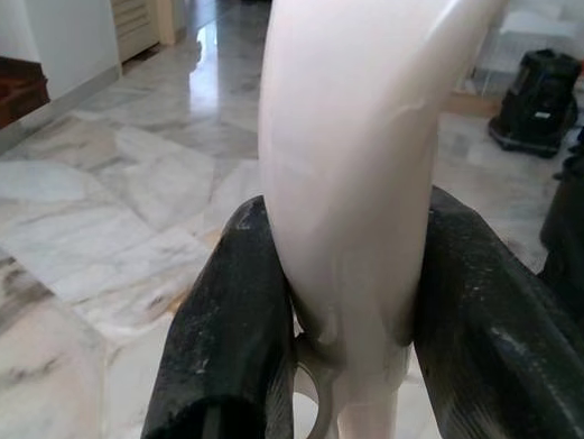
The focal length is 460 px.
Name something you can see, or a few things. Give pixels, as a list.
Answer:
- handle (354, 181)

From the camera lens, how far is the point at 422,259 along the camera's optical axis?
0.065 metres

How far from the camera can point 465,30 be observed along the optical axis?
0.067 meters

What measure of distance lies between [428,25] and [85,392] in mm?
1036

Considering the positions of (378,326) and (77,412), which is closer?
(378,326)

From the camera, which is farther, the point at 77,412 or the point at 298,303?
the point at 77,412

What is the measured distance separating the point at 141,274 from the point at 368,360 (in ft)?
3.875

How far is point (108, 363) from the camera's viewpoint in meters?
0.975

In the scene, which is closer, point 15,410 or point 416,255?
point 416,255

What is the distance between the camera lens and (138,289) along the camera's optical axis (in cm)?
114.1

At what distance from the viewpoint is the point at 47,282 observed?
115.2 centimetres

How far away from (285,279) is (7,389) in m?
1.091

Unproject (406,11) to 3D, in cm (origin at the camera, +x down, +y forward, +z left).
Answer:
(-3.0, 6.7, -1.7)

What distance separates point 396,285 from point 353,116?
1.12 inches

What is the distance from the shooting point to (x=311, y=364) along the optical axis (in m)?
0.077

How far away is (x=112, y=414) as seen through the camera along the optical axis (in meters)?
0.892

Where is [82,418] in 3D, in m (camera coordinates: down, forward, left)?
(0.387, 0.885, 0.410)

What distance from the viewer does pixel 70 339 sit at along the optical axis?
101.8 centimetres
